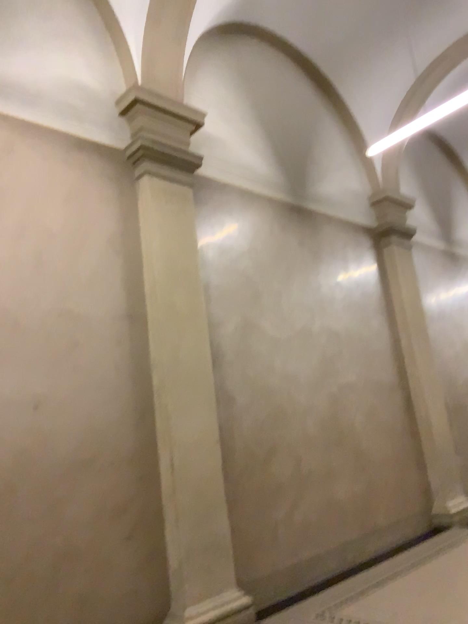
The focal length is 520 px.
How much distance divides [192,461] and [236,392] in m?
0.89

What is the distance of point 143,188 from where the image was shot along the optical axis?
15.7 feet

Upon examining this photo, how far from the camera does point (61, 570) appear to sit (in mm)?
3545

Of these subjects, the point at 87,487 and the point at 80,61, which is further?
the point at 80,61

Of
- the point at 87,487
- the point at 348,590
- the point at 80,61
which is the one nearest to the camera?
the point at 87,487

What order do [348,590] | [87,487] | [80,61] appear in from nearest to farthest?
[87,487], [348,590], [80,61]

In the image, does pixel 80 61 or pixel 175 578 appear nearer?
pixel 175 578

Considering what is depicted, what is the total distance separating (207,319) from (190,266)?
522mm

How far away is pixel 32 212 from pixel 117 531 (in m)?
2.53

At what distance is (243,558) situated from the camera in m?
4.66

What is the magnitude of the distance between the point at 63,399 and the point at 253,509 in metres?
2.13

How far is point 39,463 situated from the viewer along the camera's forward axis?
3.63 meters

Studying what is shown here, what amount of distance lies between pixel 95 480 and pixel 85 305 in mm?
1363

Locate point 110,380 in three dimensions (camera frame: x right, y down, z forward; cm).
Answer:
(-100, 61, 419)

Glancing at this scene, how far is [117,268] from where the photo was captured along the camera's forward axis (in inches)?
178

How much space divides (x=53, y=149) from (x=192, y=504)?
3.16 meters

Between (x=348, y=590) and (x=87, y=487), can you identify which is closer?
(x=87, y=487)

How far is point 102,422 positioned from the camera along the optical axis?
4.05m

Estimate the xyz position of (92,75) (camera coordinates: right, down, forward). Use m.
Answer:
(-1.35, -2.22, 5.00)

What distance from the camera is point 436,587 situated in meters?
4.24

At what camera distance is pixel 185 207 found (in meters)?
4.91

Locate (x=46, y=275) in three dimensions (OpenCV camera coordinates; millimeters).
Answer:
(-1446, -231, 4016)

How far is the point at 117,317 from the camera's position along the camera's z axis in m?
4.39
